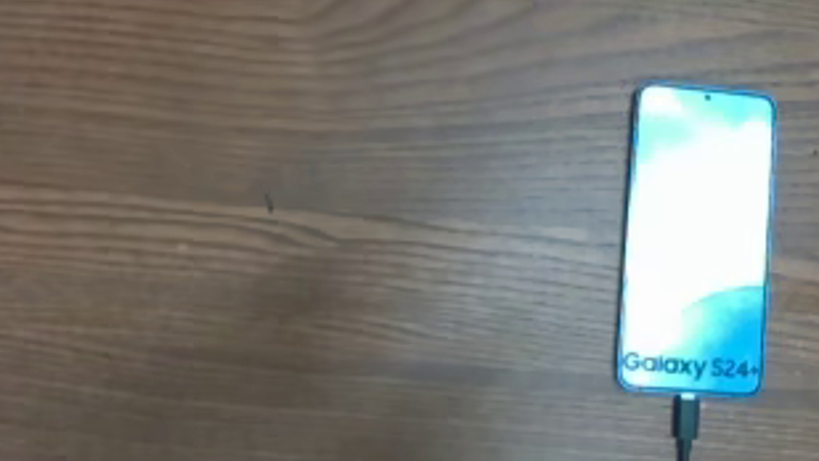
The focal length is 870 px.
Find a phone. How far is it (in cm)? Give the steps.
Position in the image: (701, 168)
Edge pixels: (688, 394), (705, 90)
Apparent size = sqrt((705 - 688)^2 + (394 - 90)^2) = 304 px
True size: about 15.7 cm
Depth = focal length * true size / apparent size = 870 * 15.7 / 304 = 44.9 cm
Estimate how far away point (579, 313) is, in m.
0.442
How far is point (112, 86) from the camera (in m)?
0.430
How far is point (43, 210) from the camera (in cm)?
42.1
